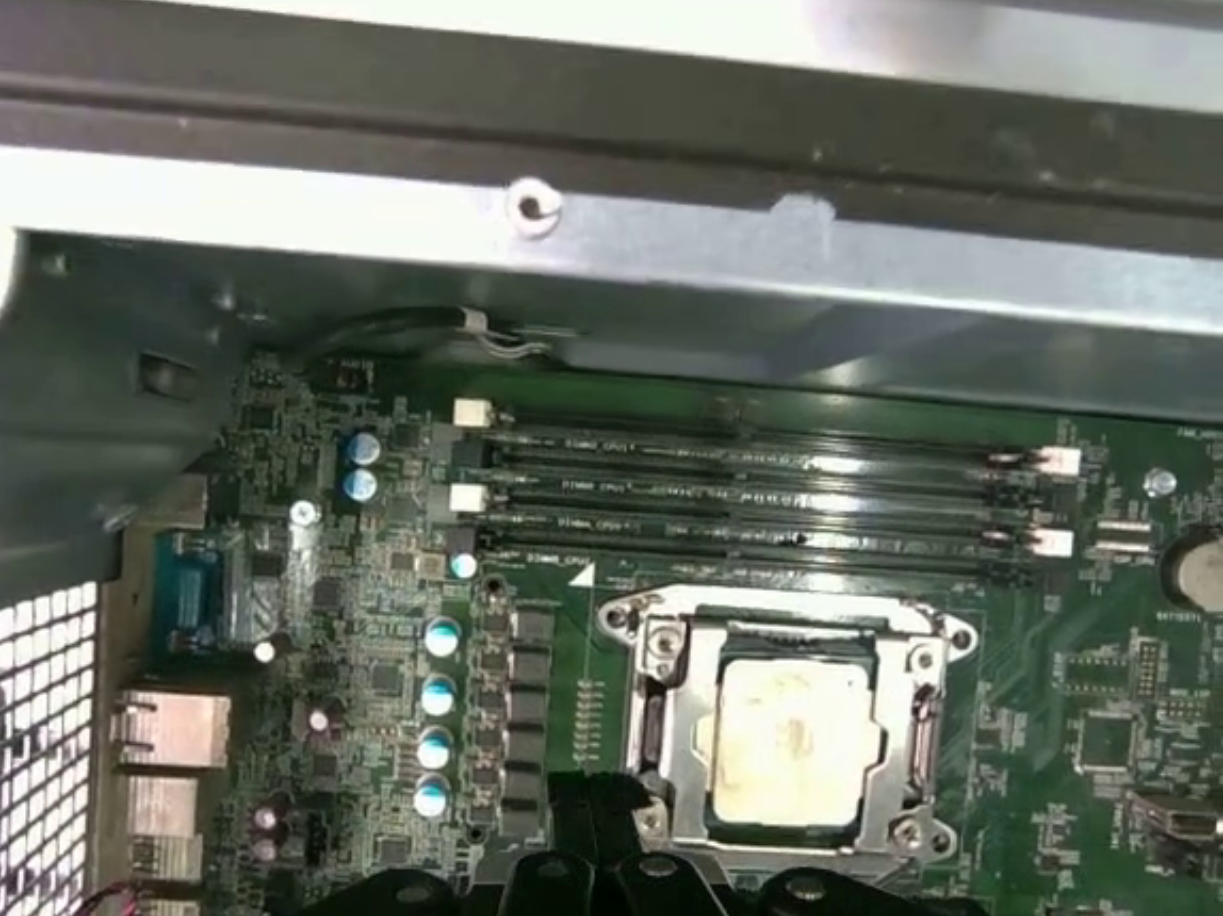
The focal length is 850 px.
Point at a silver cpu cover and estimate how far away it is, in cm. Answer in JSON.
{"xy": [785, 706], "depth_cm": 21.6}
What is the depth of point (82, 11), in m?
0.067
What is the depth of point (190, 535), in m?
0.213
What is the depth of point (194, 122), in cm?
6.8
